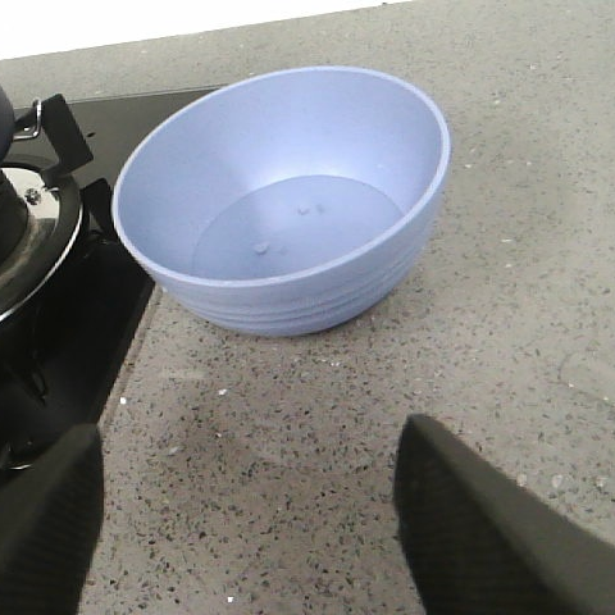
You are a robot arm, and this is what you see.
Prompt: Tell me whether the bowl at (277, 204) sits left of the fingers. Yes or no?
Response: No

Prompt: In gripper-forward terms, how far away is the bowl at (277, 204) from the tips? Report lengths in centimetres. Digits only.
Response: 24

